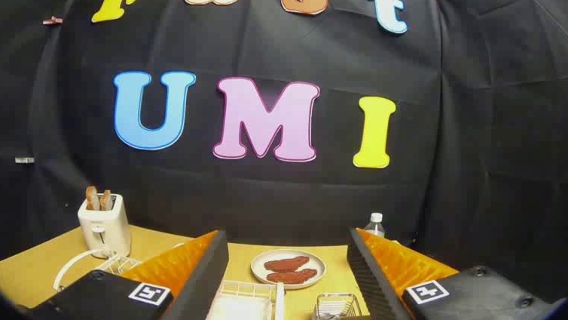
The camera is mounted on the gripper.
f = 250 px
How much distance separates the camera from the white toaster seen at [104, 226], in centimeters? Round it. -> The depth is 48 centimeters.
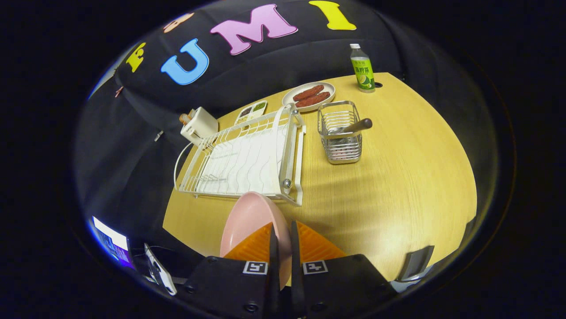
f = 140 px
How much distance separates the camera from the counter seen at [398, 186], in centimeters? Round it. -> The depth is 20 centimeters.
